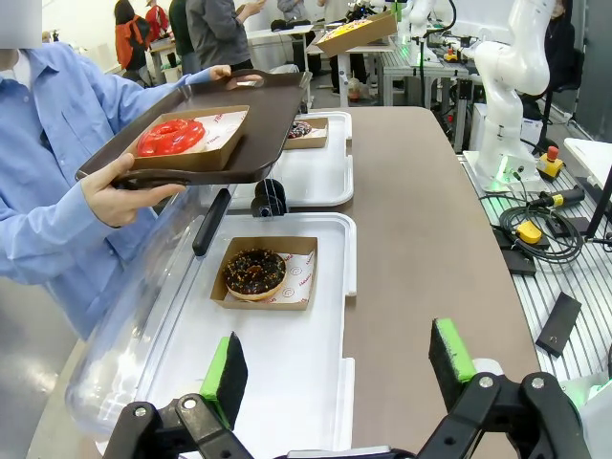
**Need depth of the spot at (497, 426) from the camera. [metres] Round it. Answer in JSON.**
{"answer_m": 0.09}

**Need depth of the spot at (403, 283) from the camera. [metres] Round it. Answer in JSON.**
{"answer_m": 0.50}

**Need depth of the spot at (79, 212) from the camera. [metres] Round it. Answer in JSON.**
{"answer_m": 0.35}

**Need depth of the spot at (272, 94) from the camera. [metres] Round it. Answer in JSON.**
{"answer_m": 0.62}

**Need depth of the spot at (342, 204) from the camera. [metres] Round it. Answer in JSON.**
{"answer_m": 0.66}

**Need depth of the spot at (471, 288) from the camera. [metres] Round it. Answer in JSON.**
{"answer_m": 0.47}

